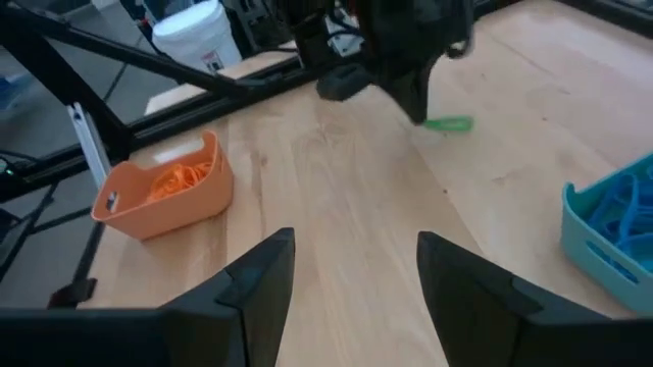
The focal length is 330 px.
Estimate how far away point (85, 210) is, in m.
1.98
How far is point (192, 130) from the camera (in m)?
0.55
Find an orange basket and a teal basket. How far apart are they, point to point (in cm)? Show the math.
Orange basket: at (144, 218), depth ≈ 36.9 cm
Teal basket: at (597, 256), depth ≈ 21.1 cm
Offset across the image ≈ 38.0 cm
Depth offset = 36.9 − 21.1 = 15.8 cm
Distance = √(offset across the image² + depth offset²) = √(38.0² + 15.8²) = 41.2 cm
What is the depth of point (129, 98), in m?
2.88
